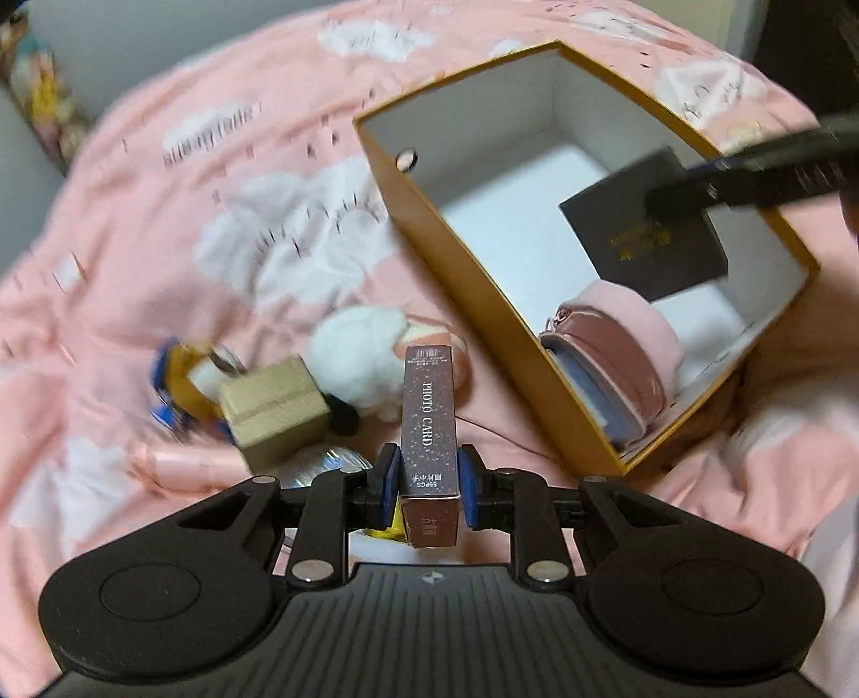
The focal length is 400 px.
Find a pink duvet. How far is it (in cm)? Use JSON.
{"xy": [160, 241], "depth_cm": 35.7}
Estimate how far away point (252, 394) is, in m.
0.223
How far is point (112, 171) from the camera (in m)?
0.434
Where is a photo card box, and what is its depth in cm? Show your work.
Pixel: (429, 423)
Opposite edges: (401, 441), (456, 441)
Span in the image = 456 - 401 = 55 px
Actual span ≈ 2.0 cm
Distance from the camera = focal length × actual span / span in the image = 400 × 2.0 / 55 = 14.5 cm
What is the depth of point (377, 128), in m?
0.281
